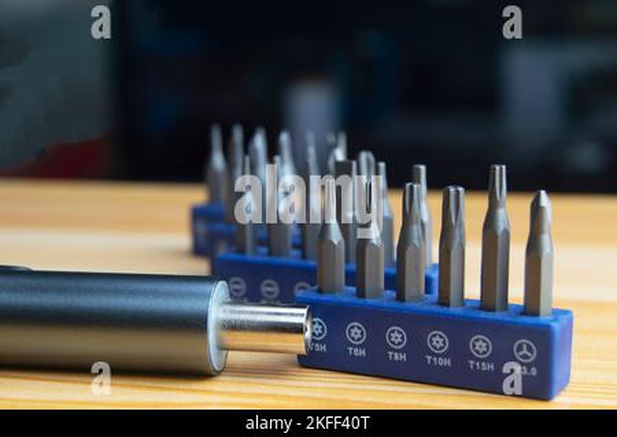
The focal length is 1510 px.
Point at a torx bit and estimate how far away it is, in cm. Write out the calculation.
Pixel: (495, 244)
Edge pixels: (494, 310), (498, 166)
Size in the image = √((498 − 494)² + (310 − 166)²) = 144 px
True size ≈ 2.1 cm
Depth = focal length × true size ÷ size in the image = 1510 × 2.1 ÷ 144 = 22.0 cm
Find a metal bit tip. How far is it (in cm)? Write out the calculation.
Pixel: (539, 258)
Edge pixels: (538, 315), (540, 191)
Size in the image = √((540 − 538)² + (315 − 191)²) = 124 px
True size ≈ 1.8 cm
Depth = focal length × true size ÷ size in the image = 1510 × 1.8 ÷ 124 = 21.9 cm
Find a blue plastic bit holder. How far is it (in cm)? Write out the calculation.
Pixel: (442, 343)
Edge pixels: (313, 329), (571, 356)
Size in the image = √((571 − 313)² + (356 − 329)²) = 259 px
True size ≈ 3.8 cm
Depth = focal length × true size ÷ size in the image = 1510 × 3.8 ÷ 259 = 22.2 cm
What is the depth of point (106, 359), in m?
0.226
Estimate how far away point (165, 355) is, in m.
0.225
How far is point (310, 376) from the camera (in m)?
0.231
